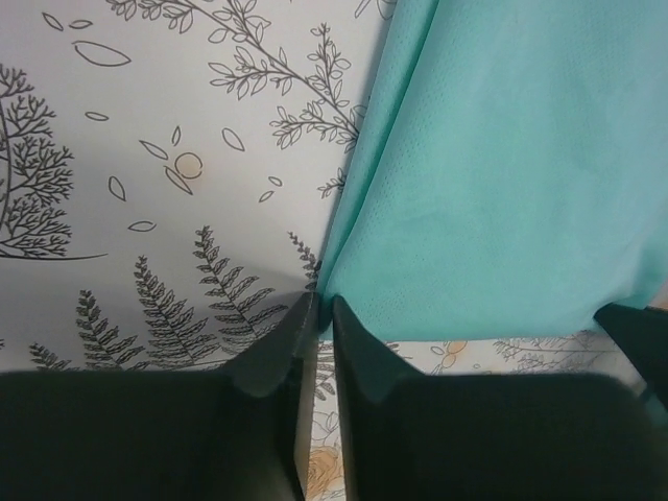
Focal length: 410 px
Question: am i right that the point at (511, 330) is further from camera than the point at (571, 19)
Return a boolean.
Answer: True

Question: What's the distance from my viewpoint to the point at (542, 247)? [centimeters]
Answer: Approximately 17.8 centimetres.

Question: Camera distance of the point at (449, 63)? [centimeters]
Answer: Approximately 12.0 centimetres.

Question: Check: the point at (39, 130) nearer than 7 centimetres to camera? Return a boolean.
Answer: False

